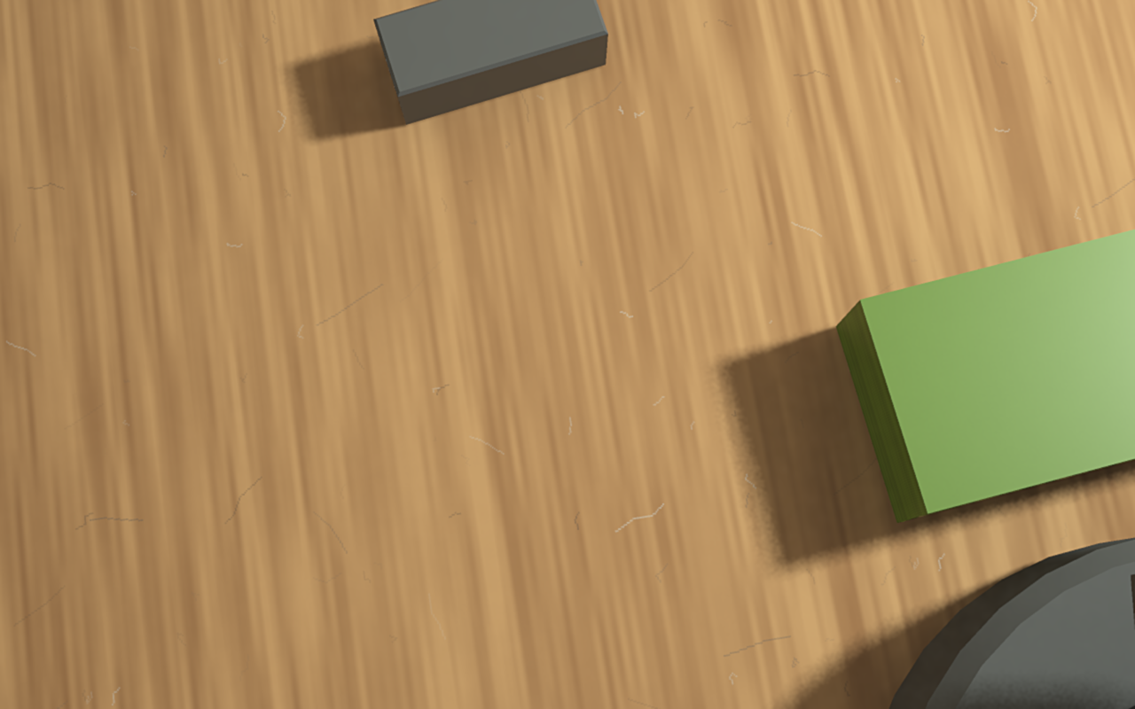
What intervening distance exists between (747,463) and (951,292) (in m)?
0.06

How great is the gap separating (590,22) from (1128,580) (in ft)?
0.55

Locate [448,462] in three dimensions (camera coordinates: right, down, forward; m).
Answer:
(-0.027, 0.025, 0.302)

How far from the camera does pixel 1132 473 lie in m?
0.30

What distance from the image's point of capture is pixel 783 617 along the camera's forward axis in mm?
295

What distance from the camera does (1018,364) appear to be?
281mm

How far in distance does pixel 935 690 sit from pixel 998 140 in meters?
0.14

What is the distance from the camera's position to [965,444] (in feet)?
0.91

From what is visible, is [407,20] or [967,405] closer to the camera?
[967,405]

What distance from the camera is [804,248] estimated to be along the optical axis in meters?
0.31

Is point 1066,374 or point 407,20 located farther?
point 407,20

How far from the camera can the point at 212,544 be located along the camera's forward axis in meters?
0.30

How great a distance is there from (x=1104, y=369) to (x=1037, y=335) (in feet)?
0.05

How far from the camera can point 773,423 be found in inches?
11.98

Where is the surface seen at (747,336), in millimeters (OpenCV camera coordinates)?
(42, -4, 308)

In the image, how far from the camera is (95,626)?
29.4cm

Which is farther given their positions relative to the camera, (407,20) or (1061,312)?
(407,20)

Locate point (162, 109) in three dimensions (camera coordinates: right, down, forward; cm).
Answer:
(-9.9, -6.0, 31.9)

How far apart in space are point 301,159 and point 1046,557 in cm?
19.8

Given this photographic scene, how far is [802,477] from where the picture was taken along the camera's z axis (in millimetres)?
302

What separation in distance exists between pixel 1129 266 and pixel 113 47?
0.799 ft
